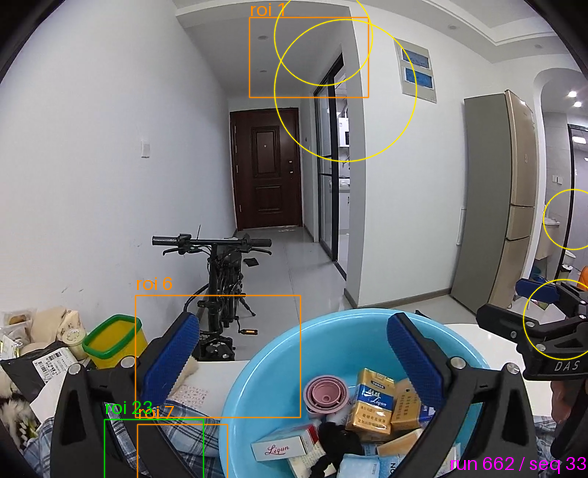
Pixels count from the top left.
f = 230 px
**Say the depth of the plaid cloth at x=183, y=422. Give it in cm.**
19 centimetres

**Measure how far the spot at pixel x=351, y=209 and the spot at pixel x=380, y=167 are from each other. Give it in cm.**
41 centimetres

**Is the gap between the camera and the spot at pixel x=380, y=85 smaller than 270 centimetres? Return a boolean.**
true

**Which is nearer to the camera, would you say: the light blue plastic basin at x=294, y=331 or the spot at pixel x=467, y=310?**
the light blue plastic basin at x=294, y=331

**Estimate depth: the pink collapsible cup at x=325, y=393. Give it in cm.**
24 centimetres

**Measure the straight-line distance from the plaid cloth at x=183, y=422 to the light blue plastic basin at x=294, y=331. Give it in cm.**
19 centimetres

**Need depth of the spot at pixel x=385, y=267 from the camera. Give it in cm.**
159 centimetres

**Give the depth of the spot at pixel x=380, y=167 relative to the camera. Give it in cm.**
133 centimetres

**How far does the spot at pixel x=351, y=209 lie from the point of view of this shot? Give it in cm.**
164 centimetres

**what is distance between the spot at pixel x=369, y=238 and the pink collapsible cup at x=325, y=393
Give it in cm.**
136 centimetres

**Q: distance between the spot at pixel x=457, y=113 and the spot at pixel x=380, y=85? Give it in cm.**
74 centimetres

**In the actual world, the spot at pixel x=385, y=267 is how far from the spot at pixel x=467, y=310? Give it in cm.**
92 centimetres

